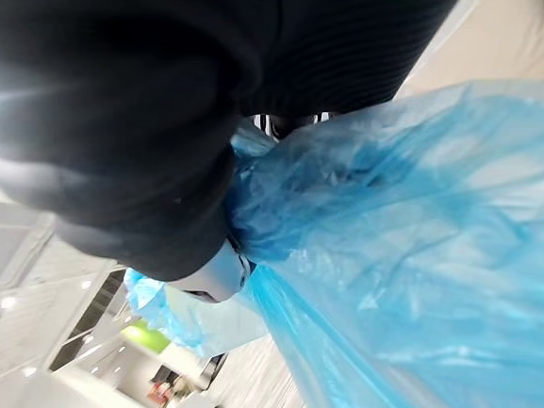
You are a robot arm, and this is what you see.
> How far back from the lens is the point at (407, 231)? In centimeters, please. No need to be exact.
About 8 centimeters.
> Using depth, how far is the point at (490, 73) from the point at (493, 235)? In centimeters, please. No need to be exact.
Looks like 75 centimeters.
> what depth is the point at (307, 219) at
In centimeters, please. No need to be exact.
Depth: 9 centimeters.
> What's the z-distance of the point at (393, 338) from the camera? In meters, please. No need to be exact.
It's 0.08 meters away.
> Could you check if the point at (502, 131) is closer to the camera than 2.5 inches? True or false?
false
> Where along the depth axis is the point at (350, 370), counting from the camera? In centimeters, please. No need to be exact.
Estimated at 9 centimeters.
